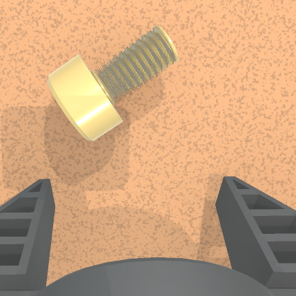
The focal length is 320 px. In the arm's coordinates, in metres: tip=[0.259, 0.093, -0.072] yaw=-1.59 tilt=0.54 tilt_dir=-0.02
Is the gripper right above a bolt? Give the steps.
Bolt: pixel (126, 69)
Spot straight below the gripper: (133, 185)
Gap right in the image ≈ -0.004 m
Gap up in the image ≈ 0.050 m
Image right, in the arm's axes = (cos(yaw), sin(yaw)) = (cos(-1.59), sin(-1.59)) = (-0.019, -1.000)
Image up, in the arm's axes = (-sin(yaw), cos(yaw)) = (1.000, -0.019)
Move = gap right × image right + gap up × image up = -0.004 × (-0.019, -1.000) + 0.050 × (1.000, -0.019) = (0.050, 0.003) m
Target = tip + move = (0.259, 0.093) + (0.050, 0.003) = (0.309, 0.096) m
Length of the move = √(0.050² + 0.003²) = 0.050 m
Lined up (within 0.02 m)? 0.050 ≥ 0.02, so no
